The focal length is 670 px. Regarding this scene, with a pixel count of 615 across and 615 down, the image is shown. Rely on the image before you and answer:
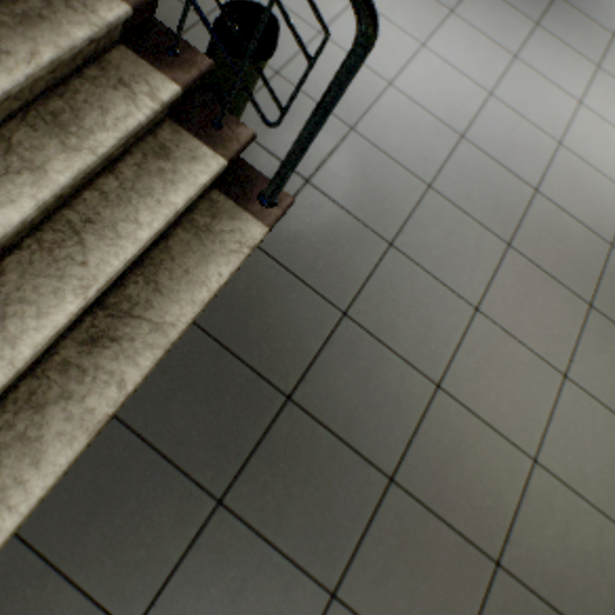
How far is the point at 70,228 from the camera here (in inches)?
88.0

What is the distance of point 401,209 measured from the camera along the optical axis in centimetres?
343

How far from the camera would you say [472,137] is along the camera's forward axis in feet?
12.8

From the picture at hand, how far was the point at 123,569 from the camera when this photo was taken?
2.18m

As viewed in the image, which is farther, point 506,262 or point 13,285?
point 506,262

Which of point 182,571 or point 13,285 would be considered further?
point 182,571

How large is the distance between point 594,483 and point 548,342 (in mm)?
652

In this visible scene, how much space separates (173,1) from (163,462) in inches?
96.8

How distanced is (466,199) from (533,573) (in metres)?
1.80

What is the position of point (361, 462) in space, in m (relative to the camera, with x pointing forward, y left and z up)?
(2.72, -0.19, -0.59)

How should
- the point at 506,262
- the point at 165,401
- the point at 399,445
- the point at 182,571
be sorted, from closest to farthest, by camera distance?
the point at 182,571, the point at 165,401, the point at 399,445, the point at 506,262

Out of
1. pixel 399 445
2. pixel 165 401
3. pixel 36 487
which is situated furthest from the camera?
pixel 399 445

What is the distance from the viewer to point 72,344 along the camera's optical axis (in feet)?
7.35

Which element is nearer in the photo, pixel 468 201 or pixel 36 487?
pixel 36 487

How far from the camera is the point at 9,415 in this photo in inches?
80.9

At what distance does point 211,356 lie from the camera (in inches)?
104

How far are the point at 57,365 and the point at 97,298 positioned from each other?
294 millimetres

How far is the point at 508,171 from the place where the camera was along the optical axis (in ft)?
12.8

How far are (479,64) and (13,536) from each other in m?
3.71

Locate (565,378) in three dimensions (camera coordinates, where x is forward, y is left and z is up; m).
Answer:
(3.36, -1.16, -0.31)

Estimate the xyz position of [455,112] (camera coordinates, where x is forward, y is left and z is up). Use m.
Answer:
(3.96, -0.82, 1.13)

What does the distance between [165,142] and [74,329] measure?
2.72 ft

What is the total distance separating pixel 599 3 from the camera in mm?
5247
